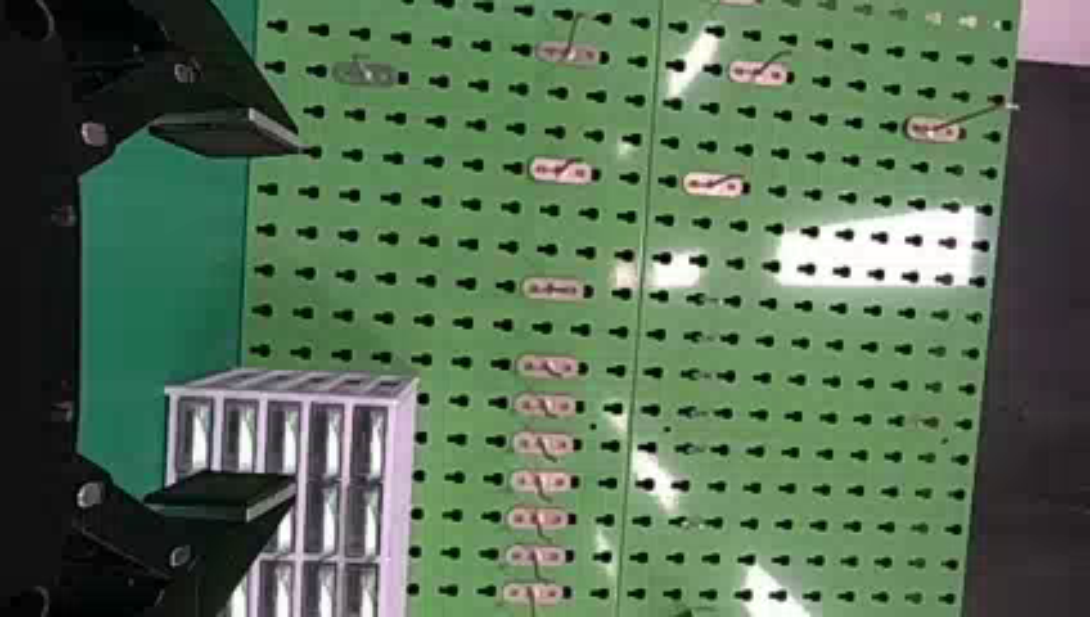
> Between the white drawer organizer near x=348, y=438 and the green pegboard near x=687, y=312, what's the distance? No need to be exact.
They're about 43 cm apart.
